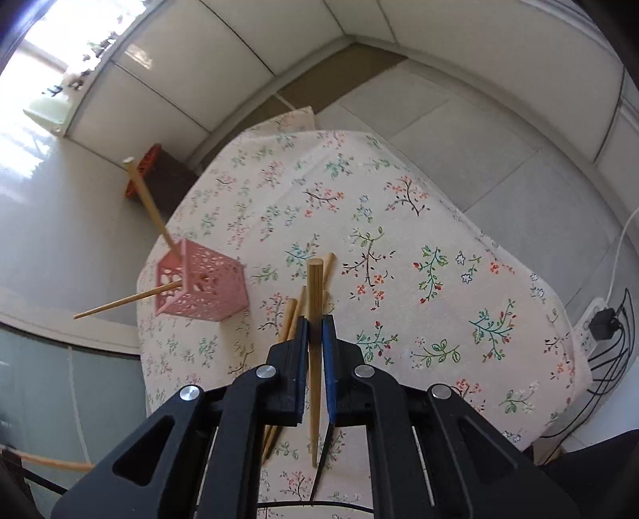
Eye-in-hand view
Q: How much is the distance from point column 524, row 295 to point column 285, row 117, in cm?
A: 52.1
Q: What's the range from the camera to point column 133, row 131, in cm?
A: 74.8
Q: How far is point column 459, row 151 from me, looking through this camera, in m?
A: 0.482
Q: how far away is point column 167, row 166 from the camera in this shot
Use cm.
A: 79.6
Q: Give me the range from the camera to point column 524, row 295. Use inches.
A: 6.2
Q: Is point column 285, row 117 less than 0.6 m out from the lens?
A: yes
